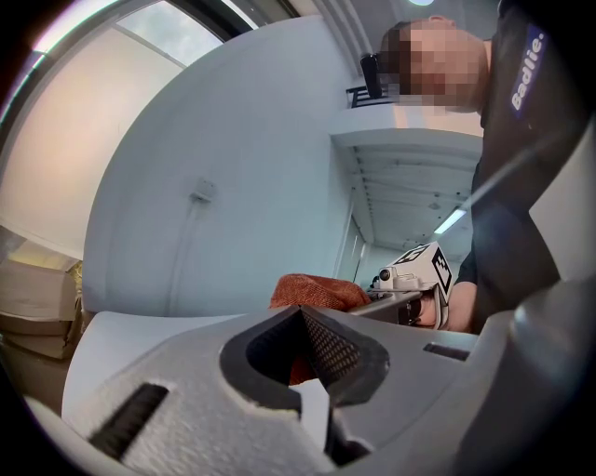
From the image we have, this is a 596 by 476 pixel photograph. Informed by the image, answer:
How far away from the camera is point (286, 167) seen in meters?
0.865

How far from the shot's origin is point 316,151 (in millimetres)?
1126

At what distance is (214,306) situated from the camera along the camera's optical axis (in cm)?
59.7

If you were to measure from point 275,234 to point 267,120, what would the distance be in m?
0.699

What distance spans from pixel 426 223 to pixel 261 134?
12.372 feet

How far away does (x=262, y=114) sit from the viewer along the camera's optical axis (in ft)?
2.042

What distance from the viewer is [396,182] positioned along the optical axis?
1914mm

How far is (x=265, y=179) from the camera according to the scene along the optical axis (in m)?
0.749

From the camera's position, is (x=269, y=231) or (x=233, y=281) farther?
(x=269, y=231)

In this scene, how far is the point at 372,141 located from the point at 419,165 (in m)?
0.899

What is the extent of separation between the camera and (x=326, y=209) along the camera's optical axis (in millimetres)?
1476

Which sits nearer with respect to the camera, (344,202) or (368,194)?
(344,202)

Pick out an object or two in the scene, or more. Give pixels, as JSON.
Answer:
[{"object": "cloth", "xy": [318, 291]}]

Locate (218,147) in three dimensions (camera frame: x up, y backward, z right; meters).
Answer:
(0.392, -0.499, -0.348)

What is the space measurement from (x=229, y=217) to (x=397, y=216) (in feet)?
11.473

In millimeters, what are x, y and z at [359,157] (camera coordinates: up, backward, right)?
(1127, -1730, 860)

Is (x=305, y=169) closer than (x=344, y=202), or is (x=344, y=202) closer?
(x=305, y=169)

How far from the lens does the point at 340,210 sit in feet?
6.064
